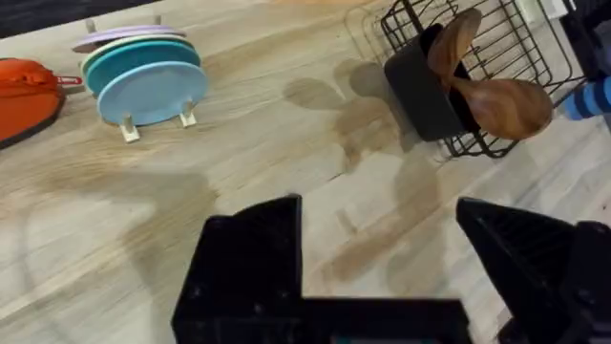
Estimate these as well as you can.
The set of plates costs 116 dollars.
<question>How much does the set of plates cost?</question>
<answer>The set of plates costs 116 dollars.</answer>
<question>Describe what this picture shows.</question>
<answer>A black gripper is over a light wood surface with a rack of colourful plates, an orange pouch, and a black wire basket with wooden utensils.</answer>
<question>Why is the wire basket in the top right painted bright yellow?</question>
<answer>It isn't yellow; it's black.</answer>
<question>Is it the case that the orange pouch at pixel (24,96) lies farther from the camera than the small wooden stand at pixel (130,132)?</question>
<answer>No</answer>
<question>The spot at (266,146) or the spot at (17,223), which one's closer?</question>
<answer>Of the spot at (17,223) and the spot at (266,146), the shallower in depth is the spot at (17,223).</answer>
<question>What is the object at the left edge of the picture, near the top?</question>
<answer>It is an orange pouch with a dark edge.</answer>
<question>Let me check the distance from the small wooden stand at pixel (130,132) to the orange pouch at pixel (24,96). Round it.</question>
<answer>The actual distance between the small wooden stand at pixel (130,132) and the orange pouch at pixel (24,96) is close to 0.10 meters.</answer>
